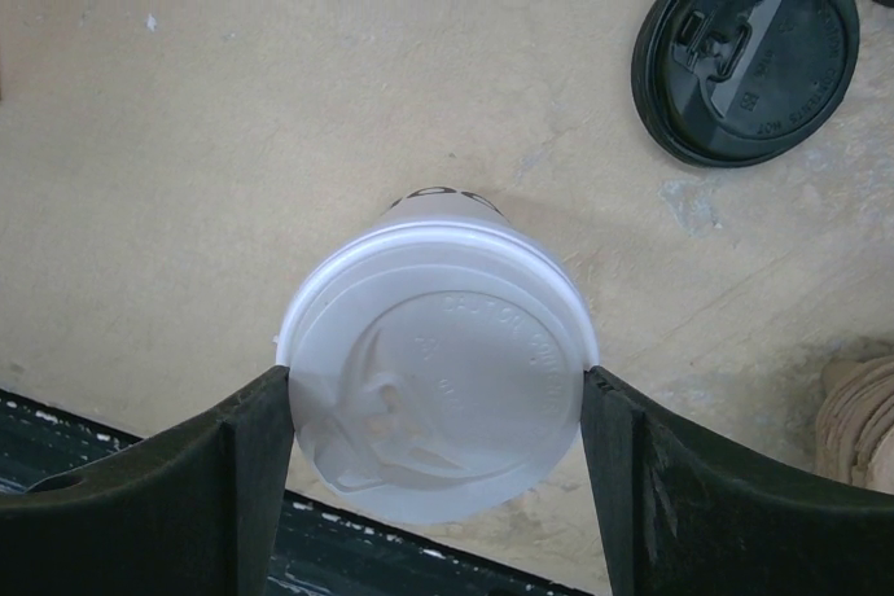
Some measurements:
[request] Check which of the black lid located at (x=744, y=64) and the white-lidded cup located at (x=439, y=343) is farther from the camera. Format: JSON
[reply] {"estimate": "black lid"}
[request] Estimate the true distance between the white-lidded cup located at (x=439, y=343) and the black lid located at (x=744, y=64). (in millimetres) Format: JSON
[reply] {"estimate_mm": 193}
[request] Determine whether the white-lidded cup located at (x=439, y=343) is wider than 60 millimeters. Format: JSON
[reply] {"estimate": true}
